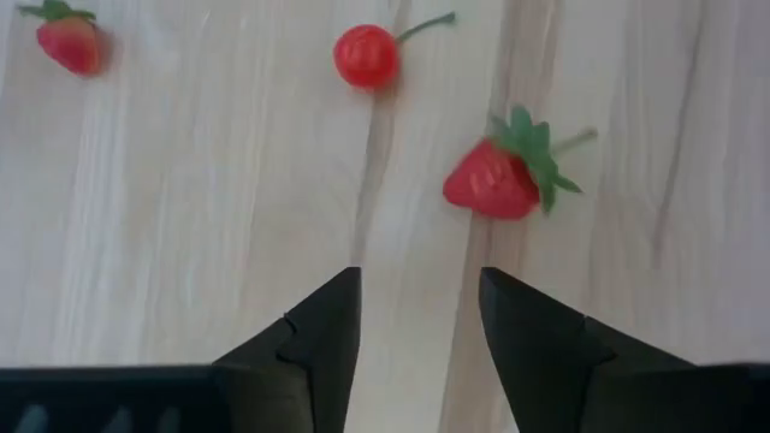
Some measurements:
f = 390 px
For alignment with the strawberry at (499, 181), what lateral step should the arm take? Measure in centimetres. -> right 3.2 cm
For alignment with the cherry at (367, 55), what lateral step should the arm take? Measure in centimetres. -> left 1.8 cm
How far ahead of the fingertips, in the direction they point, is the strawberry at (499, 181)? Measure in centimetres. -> around 4.7 cm
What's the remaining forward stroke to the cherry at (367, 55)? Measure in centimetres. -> around 6.2 cm
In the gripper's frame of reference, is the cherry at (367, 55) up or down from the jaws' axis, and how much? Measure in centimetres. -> up 6.4 cm
